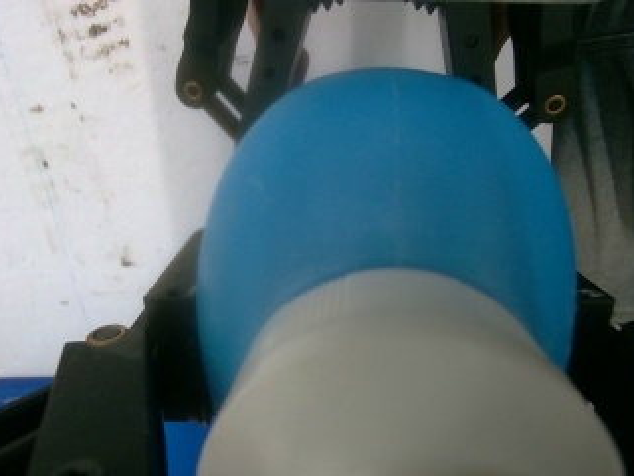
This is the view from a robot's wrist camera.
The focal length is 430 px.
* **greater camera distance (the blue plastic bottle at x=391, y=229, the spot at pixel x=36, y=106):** spot at pixel x=36, y=106
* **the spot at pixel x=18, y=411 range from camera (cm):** 7.9
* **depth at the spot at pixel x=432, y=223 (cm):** 7.9
